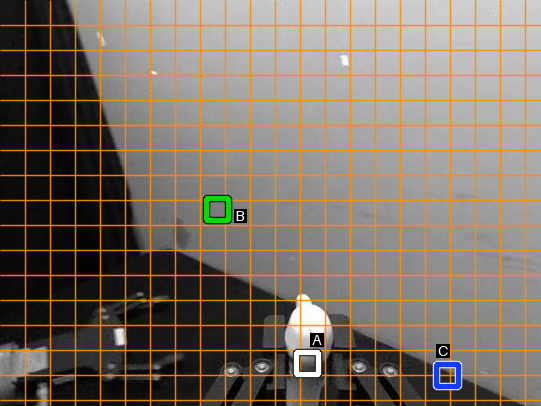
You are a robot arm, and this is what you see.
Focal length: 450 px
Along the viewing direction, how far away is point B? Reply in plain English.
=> 0.794 m from the camera.
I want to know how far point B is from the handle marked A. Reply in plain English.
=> Estimated: 0.659 m.
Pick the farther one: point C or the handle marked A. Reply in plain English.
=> Point C is more distant.
